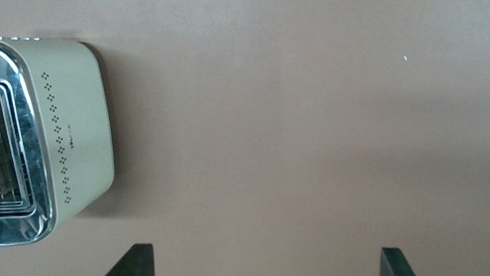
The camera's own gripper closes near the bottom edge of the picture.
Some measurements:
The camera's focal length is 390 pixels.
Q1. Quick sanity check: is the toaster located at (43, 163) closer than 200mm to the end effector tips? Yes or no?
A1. no

